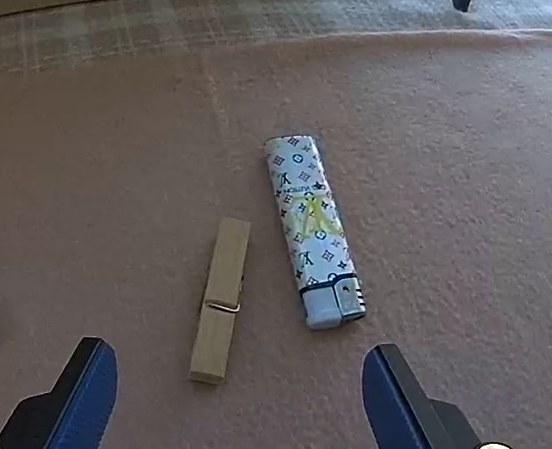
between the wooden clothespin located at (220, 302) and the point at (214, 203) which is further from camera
The more distant is the point at (214, 203).

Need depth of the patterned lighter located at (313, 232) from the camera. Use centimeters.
Roughly 20.2 centimeters.

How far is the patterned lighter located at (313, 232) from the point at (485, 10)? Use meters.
Around 0.237 meters.

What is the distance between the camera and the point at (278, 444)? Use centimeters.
Roughly 17.2 centimeters.

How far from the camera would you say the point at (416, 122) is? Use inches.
Roughly 10.0 inches.

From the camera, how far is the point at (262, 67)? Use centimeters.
The point at (262, 67) sits about 25.2 centimeters away.

